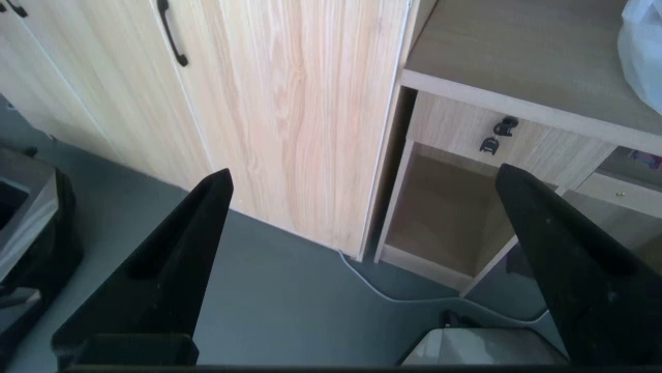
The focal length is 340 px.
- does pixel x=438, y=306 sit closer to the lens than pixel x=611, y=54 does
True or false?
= False.
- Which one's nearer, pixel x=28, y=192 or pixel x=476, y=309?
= pixel x=28, y=192
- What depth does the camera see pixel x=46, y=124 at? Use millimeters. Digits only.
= 1035
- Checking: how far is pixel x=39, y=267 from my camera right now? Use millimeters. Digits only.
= 787
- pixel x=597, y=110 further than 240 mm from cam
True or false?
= True.
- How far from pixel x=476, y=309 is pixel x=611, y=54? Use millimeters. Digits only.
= 693
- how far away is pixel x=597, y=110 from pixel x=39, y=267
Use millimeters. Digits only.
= 1119
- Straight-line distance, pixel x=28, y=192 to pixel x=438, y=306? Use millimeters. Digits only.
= 1076
